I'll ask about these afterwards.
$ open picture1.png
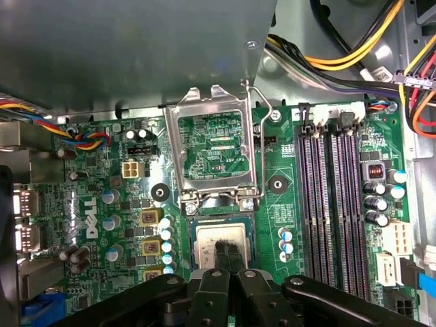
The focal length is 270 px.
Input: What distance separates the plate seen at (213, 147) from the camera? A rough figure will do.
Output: 174 mm
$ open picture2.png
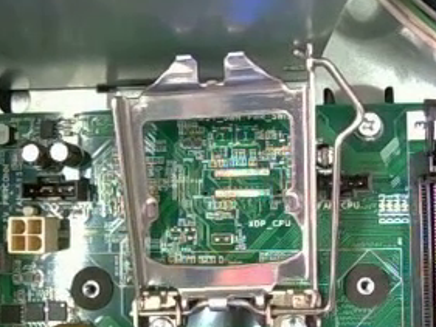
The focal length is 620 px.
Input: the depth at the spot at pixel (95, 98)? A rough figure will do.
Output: 181 mm
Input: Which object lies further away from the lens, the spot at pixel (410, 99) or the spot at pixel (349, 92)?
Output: the spot at pixel (410, 99)
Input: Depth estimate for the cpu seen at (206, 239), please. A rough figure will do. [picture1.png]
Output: 167 mm
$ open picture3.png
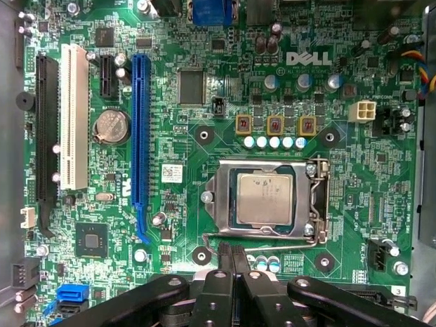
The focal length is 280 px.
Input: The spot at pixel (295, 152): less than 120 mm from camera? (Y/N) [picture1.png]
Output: N
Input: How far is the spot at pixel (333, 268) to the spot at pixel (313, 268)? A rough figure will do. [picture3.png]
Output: 12 mm
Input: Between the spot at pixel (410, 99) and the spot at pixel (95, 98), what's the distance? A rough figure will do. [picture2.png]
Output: 91 mm
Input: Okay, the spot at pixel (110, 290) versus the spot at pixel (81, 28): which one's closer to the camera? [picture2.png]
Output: the spot at pixel (81, 28)
